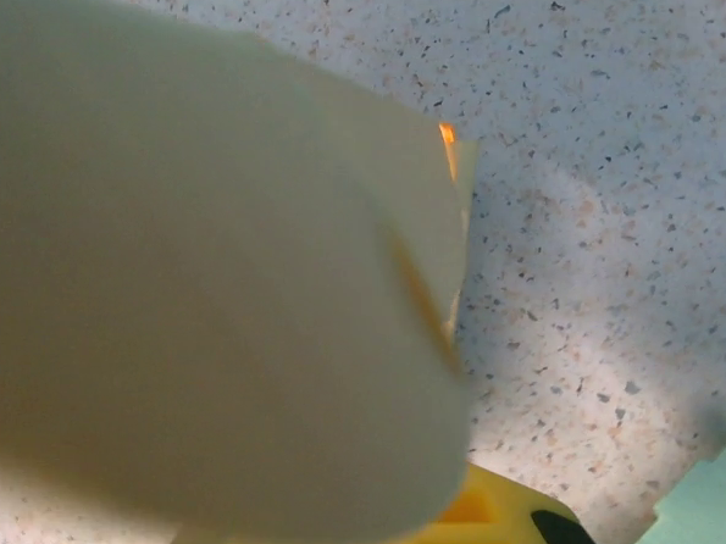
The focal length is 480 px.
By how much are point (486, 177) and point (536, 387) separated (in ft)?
0.244

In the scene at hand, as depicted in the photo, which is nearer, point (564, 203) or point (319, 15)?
point (564, 203)

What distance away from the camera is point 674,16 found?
157mm

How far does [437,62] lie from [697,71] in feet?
0.283

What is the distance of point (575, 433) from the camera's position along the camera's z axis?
151 millimetres

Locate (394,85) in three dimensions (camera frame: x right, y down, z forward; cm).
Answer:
(1.2, -7.1, 18.3)

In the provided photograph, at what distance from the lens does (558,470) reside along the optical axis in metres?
0.151

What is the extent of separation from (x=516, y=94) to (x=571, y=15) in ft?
0.109

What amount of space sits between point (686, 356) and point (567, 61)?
0.106 m

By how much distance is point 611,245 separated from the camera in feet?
0.507

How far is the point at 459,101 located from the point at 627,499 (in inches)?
5.71

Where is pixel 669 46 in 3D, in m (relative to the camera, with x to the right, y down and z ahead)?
(0.102, -0.075, 0.157)

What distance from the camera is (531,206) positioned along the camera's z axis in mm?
163

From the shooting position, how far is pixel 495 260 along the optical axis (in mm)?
165

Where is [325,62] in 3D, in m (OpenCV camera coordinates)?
(-0.015, -0.084, 0.193)

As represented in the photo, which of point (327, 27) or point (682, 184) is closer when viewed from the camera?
point (682, 184)

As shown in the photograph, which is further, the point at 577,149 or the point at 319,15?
the point at 319,15

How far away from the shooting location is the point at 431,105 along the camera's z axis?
17.8 cm

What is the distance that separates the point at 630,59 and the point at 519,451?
13.8cm

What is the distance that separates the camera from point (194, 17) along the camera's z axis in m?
0.214

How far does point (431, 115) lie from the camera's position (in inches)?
6.99
